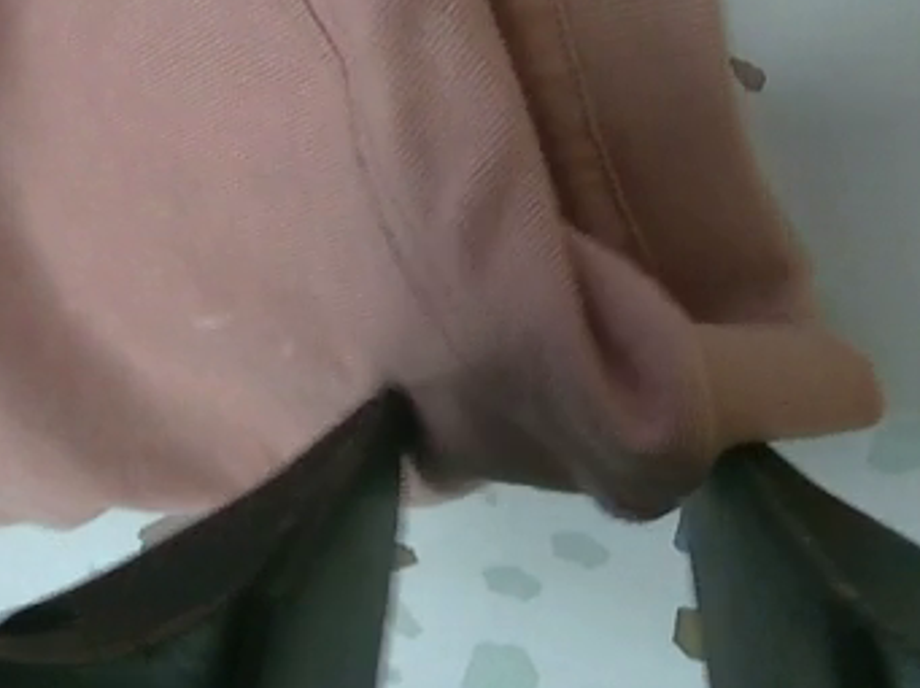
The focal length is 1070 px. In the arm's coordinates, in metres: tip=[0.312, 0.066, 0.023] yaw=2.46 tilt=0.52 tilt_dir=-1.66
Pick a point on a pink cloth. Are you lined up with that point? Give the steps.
Pink cloth: at (195, 49)
Going straight down, the gripper lands at: (540, 425)
Error right in the picture ≈ -0.047 m
Error up in the picture ≈ 0.050 m
Picture right, in the arm's axes = (cos(yaw), sin(yaw)) = (cos(2.46), sin(2.46)) = (-0.777, 0.630)
Picture up, in the arm's axes = (-sin(yaw), cos(yaw)) = (-0.630, -0.777)
Move = error right × picture right + error up × picture up = -0.047 × (-0.777, 0.630) + 0.050 × (-0.630, -0.777) = (0.005, -0.068) m
Goal = tip + move = (0.312, 0.066) + (0.005, -0.068) = (0.317, -0.002) m
Distance to move = √(0.005² + (-0.068)²) = 0.068 m
Lined up (within 0.02 m)? 0.068 ≥ 0.02, so no
